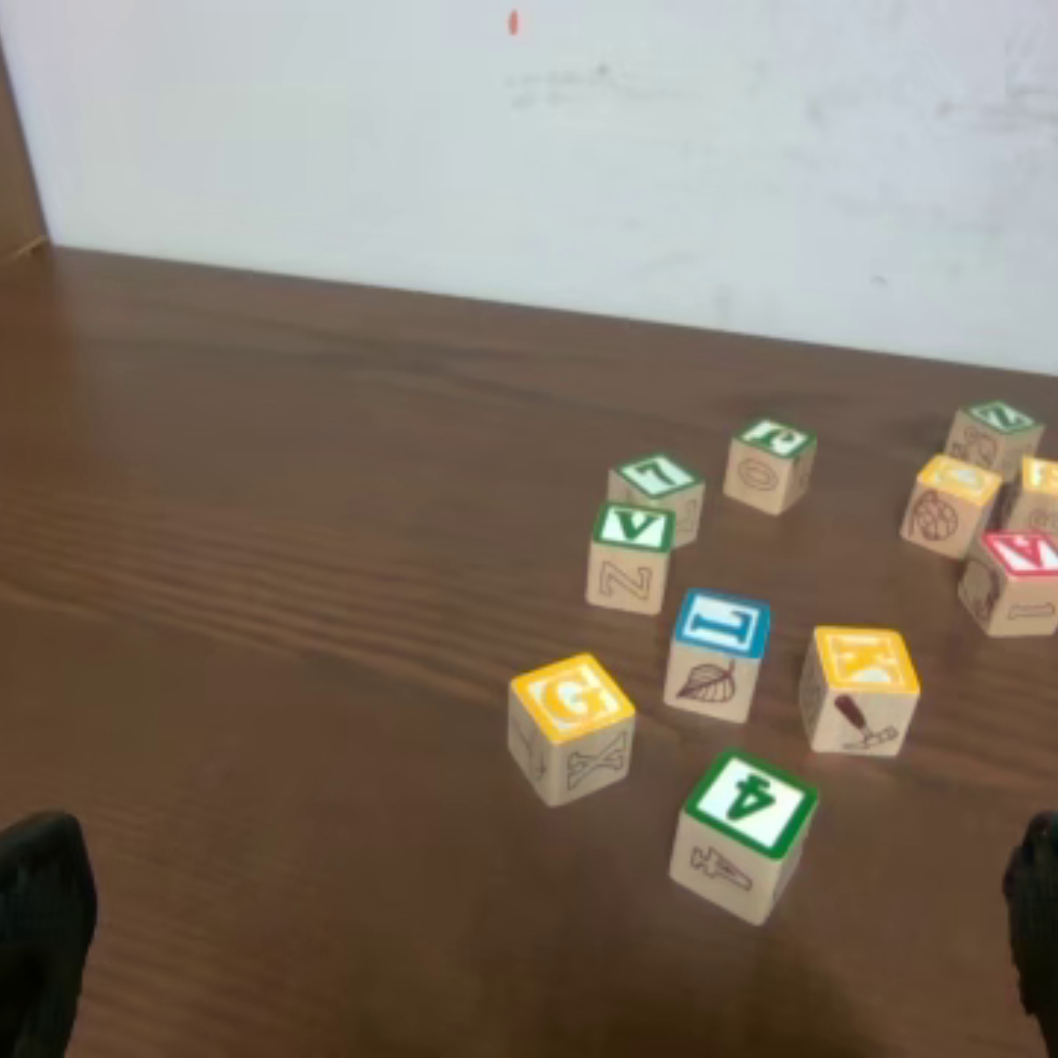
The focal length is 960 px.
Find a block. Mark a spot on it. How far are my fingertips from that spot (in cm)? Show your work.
Where the fingertips would meet: at (532, 868), depth ≈ 9.5 cm
Block: at (747, 812), depth ≈ 26.3 cm
Forward = object depth - fingertip depth = 26.3 - 9.5 = 16.8 cm
Right of the fingertips ≈ 5.8 cm
Down from the fingertips ≈ 4.4 cm
Straight-line distance = √(forward² + right² + down²) = √(16.8² + 5.8² + 4.4²) = 18.3 cm
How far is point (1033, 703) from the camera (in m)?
0.342
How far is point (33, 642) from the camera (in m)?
0.349
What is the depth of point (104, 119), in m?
0.640
